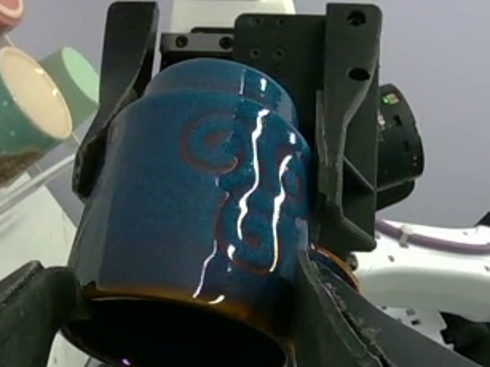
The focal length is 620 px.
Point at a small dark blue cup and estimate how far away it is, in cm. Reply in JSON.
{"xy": [190, 236], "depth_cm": 14.4}
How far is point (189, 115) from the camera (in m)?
0.165
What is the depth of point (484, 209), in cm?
78.0
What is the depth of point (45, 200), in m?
0.755
